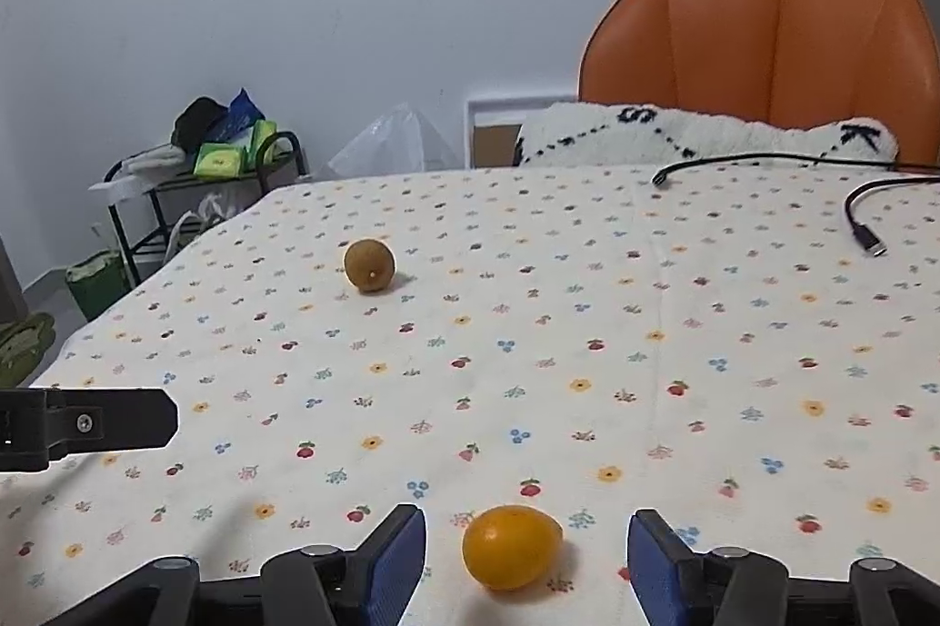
Input: Can you estimate how wide the orange located at <513, 543> actually is in centimeters? Answer in JSON.
Output: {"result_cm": 2.5}
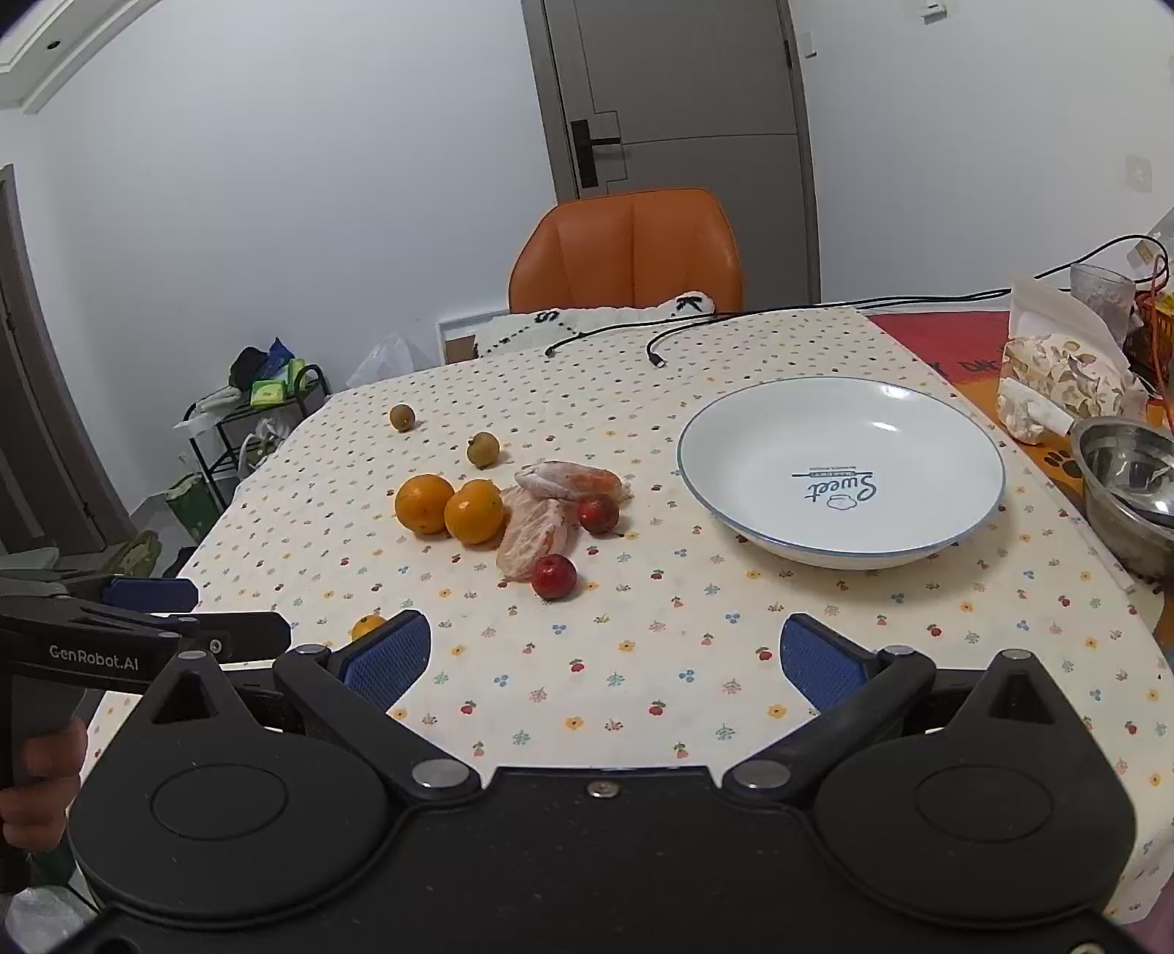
Input: Can you estimate how wide the red fruit located at <556, 577> actually is in centimeters? Answer in JSON.
Output: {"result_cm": 2.5}
